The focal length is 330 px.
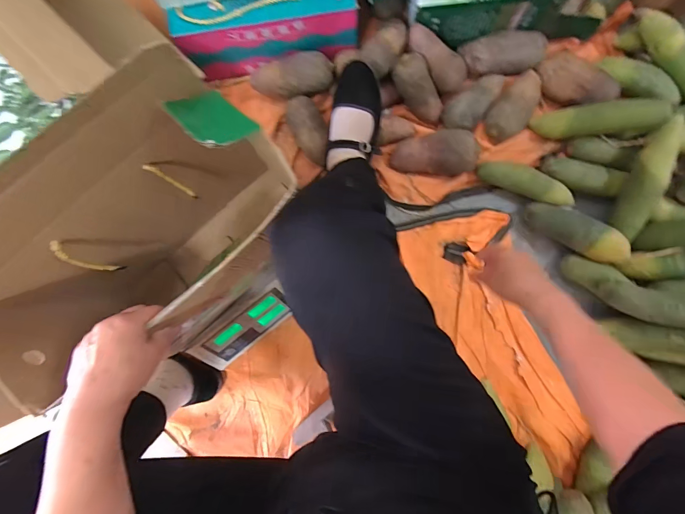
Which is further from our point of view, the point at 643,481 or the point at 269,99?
the point at 269,99

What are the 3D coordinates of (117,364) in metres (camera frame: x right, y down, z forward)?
(-0.212, 0.101, 0.315)

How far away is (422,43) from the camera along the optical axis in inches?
24.82

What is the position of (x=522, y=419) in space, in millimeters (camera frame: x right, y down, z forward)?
(361, 326, 671)

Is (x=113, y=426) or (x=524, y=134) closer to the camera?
(x=113, y=426)

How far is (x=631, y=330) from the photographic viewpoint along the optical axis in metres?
0.616

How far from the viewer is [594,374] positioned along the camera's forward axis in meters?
0.308

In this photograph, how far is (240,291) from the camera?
59.5cm

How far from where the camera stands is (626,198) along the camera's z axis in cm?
63.6

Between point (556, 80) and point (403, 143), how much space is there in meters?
0.326

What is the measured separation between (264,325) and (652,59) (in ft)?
3.043

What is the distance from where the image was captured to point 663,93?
25.24 inches

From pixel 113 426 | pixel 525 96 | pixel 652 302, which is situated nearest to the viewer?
pixel 113 426

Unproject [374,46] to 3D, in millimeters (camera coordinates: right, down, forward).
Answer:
(59, -379, 604)

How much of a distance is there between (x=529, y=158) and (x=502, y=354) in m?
0.407

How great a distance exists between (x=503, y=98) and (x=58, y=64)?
72.0 centimetres

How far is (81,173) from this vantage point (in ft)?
1.079

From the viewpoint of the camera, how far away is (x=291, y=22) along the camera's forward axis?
1.994 ft

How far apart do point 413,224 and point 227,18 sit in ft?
1.686

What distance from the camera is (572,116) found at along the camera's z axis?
63.9 cm

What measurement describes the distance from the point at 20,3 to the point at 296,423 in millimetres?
788

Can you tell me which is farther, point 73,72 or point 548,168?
point 548,168

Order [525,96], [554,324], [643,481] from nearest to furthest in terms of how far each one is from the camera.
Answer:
[643,481], [554,324], [525,96]
